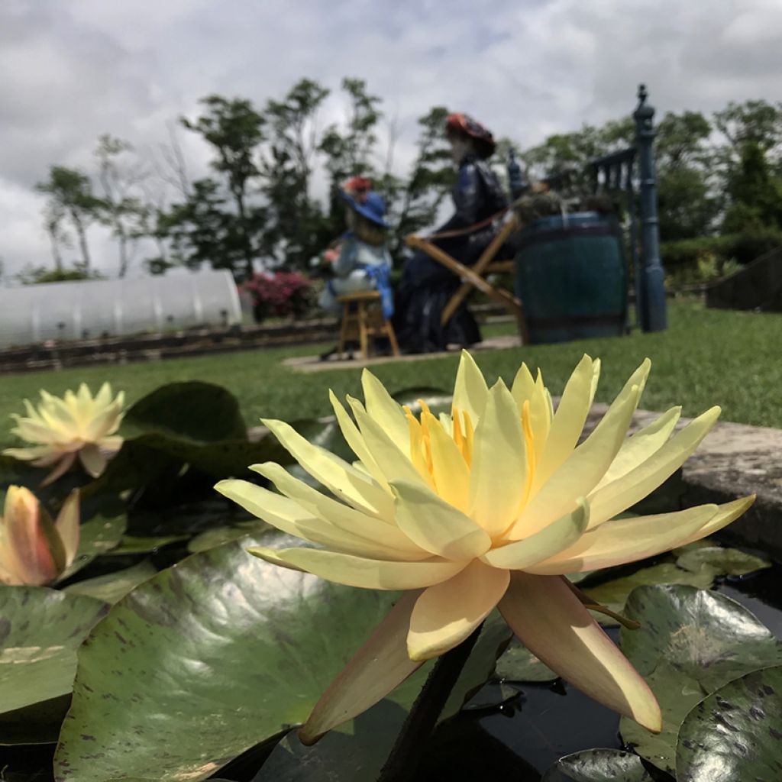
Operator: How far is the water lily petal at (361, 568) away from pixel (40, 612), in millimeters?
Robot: 102 millimeters.
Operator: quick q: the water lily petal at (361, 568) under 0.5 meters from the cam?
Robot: Yes.
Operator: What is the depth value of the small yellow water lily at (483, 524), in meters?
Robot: 0.246 meters.
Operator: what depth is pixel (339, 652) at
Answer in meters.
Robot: 0.270 meters.
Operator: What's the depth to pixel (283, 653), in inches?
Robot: 10.6 inches.
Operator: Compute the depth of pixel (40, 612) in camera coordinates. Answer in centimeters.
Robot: 28.1 centimeters.
